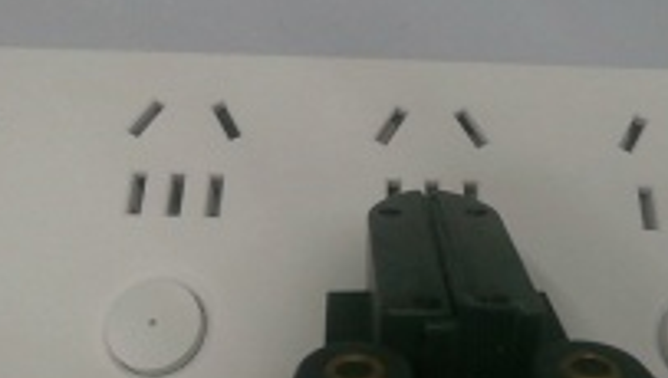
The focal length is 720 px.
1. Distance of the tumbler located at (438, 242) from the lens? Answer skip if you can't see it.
skip
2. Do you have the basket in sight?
no
